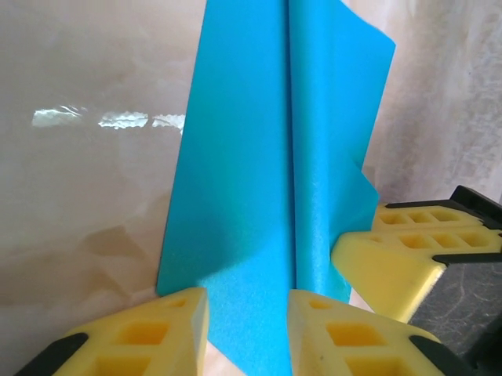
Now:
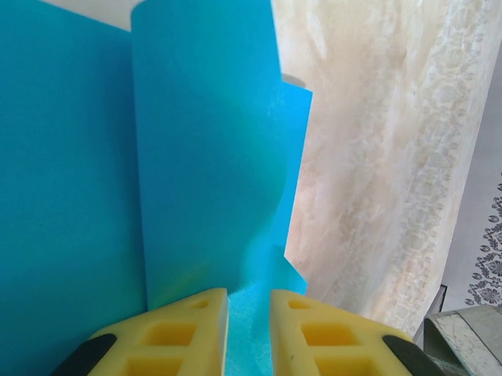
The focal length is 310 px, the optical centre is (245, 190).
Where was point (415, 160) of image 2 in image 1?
[463, 140]
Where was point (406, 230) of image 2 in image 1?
hidden
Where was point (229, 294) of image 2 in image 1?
moved
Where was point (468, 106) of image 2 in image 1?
out of view
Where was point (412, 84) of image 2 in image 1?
[469, 65]
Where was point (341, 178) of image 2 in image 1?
[409, 126]
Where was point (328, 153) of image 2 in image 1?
[404, 100]
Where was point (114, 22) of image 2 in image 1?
out of view
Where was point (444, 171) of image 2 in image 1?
[485, 164]
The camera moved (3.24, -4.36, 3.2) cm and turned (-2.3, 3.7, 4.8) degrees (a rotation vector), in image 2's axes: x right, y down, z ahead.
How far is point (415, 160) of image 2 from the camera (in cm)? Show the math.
In image 1: (463, 140)
Lens distortion: small
Corrected for the turn = (463, 140) rotated by (2.3, -3.7, -4.8) degrees = (431, 113)
Shift in y = 113 − 160 = -47 px
Pixels from centre = 113 − 190 = -77 px
Depth = (focal length × move down − pixels from centre × move ahead) / shift = (310 × (-4.36) − (-77) × 3.2) / (-47) = (-1351.6 − (-246.4)) / (-47) = -1105.2 / (-47) = 23.5 cm
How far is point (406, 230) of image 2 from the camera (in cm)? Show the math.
In image 1: hidden, so can't triangulate
Depth by eye ≈ 25.8 cm
